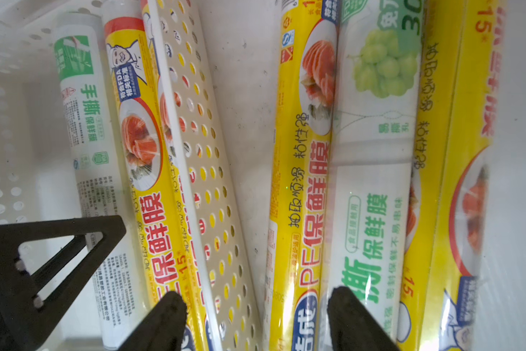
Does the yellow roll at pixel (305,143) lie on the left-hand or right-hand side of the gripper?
right

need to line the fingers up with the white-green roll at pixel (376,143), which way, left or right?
right

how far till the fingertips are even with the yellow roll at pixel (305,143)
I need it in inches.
3.3 in

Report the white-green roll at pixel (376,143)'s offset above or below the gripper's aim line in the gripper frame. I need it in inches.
up 1.5 in

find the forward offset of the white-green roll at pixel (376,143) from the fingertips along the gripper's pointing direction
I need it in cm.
6.7 cm

